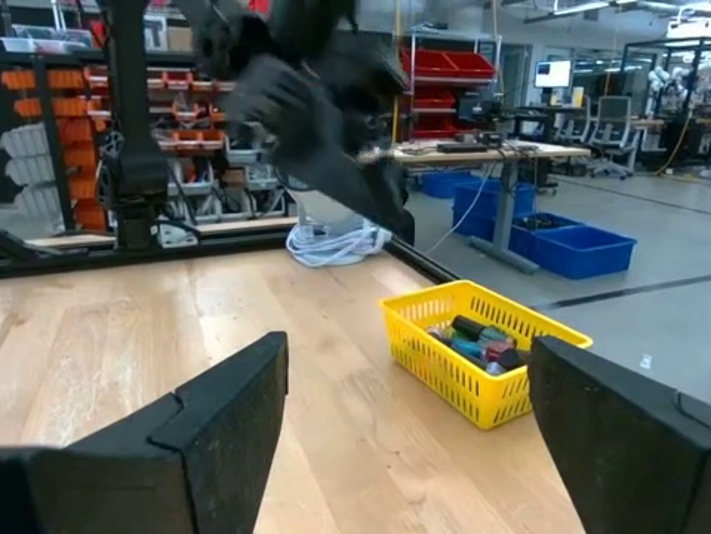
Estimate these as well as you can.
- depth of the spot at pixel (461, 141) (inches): 110
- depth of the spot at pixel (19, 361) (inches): 17
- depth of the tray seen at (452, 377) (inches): 15
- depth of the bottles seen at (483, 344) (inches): 16
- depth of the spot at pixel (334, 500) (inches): 12
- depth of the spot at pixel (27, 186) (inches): 93
